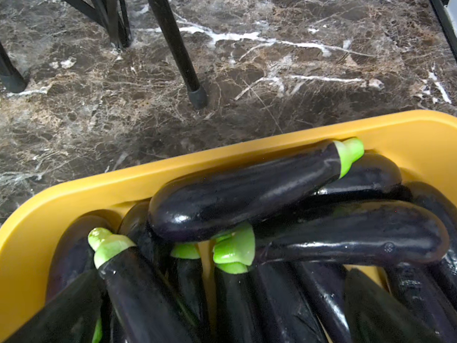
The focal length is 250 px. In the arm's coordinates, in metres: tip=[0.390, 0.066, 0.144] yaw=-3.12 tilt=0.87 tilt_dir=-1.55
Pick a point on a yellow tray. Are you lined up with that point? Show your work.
Yellow tray: at (442, 152)
Going straight down, the gripper lands at: (217, 269)
Error right in the image ~ 0.182 m
Error up in the image ~ 0.083 m
Image right, in the arm's axes = (cos(yaw), sin(yaw)) = (cos(-3.12), sin(-3.12)) = (-1.000, -0.022)
Image up, in the arm's axes = (-sin(yaw), cos(yaw)) = (0.022, -1.000)
Move = error right * image right + error up * image up = 0.182 * (-1.000, -0.022) + 0.083 * (0.022, -1.000) = (-0.180, -0.087) m
New position = tip + move = (0.390, 0.066) + (-0.180, -0.087) = (0.210, -0.021) m
Length of the move = sqrt((-0.180)**2 + (-0.087)**2) = 0.200 m
Lined up (within 0.02 m)? 0.200 >= 0.02, so no
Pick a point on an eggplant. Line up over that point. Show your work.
Eggplant: at (202, 203)
Going straight down, the gripper lands at: (217, 269)
Error right in the image ~ -0.010 m
Error up in the image ~ 0.038 m
Image right, in the arm's axes = (cos(yaw), sin(yaw)) = (cos(-3.12), sin(-3.12)) = (-1.000, -0.022)
Image up, in the arm's axes = (-sin(yaw), cos(yaw)) = (0.022, -1.000)
Move = error right * image right + error up * image up = -0.010 * (-1.000, -0.022) + 0.038 * (0.022, -1.000) = (0.011, -0.038) m
New position = tip + move = (0.390, 0.066) + (0.011, -0.038) = (0.401, 0.028) m
Length of the move = sqrt(0.011**2 + (-0.038)**2) = 0.040 m
Lined up before the move (within 0.02 m)? 0.040 >= 0.02, so no
